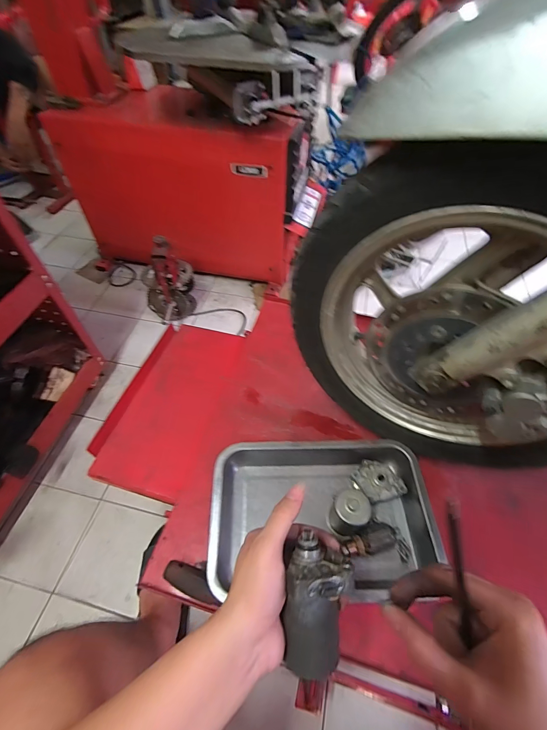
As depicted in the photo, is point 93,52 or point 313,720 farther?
point 93,52

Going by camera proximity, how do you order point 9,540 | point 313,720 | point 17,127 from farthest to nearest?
point 17,127 > point 9,540 > point 313,720

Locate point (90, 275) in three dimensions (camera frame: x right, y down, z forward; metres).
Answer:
(-0.731, -0.356, 1.342)

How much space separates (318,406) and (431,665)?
0.421 meters

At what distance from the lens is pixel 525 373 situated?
33.0 cm

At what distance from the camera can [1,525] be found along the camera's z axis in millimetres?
802

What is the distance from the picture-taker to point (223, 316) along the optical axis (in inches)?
48.50

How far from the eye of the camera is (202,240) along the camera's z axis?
1.289 m

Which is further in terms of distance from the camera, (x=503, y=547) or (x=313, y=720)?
(x=313, y=720)

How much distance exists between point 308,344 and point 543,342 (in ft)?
0.962

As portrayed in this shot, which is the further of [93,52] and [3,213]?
[93,52]

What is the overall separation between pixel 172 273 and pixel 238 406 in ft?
2.065

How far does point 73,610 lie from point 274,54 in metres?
1.241

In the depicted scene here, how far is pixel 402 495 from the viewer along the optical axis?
0.519 meters

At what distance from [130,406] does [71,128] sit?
1033 millimetres

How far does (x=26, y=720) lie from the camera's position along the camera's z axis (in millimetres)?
248

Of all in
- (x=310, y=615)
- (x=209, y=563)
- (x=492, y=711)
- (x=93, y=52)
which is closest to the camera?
(x=492, y=711)

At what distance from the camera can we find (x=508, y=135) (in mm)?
236

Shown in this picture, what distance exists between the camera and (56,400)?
34.80 inches

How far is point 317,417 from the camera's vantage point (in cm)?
61.4

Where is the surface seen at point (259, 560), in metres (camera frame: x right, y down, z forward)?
(-0.011, 0.156, 0.268)

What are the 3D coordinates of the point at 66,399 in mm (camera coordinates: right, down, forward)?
(-552, 92, 895)

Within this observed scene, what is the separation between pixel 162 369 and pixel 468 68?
61.7 centimetres
